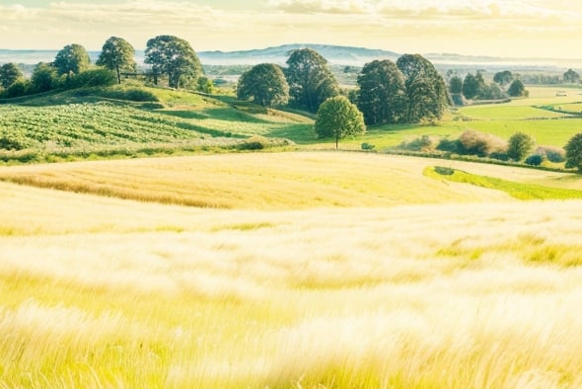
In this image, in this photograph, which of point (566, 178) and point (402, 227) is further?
point (566, 178)

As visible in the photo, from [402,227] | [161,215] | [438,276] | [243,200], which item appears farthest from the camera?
[243,200]

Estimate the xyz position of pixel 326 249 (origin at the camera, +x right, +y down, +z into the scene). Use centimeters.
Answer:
(90, 141, 1543)

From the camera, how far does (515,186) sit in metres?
66.1

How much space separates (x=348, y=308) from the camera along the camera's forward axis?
6.19 m

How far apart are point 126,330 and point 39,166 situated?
54946 millimetres

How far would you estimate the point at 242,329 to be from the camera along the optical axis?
533 centimetres

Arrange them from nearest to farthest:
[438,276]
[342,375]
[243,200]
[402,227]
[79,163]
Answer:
[342,375] → [438,276] → [402,227] → [243,200] → [79,163]

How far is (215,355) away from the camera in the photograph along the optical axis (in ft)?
12.3

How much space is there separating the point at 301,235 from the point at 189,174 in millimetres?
36161

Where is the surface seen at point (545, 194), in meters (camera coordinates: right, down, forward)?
(26.96, 0.05, 62.98)

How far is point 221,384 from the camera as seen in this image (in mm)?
2859

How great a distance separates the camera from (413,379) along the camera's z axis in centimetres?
271

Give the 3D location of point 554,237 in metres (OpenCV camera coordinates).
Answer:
(6.86, 1.12, 15.39)

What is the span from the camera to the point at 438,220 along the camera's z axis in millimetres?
26570

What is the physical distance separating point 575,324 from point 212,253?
38.2 feet

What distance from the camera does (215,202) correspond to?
4770cm

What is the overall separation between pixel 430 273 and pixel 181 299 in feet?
18.5

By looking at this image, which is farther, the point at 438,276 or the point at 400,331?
the point at 438,276

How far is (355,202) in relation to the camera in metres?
53.0

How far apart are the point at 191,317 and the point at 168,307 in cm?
69

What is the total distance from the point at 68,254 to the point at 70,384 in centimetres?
887

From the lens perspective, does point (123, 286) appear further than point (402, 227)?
No
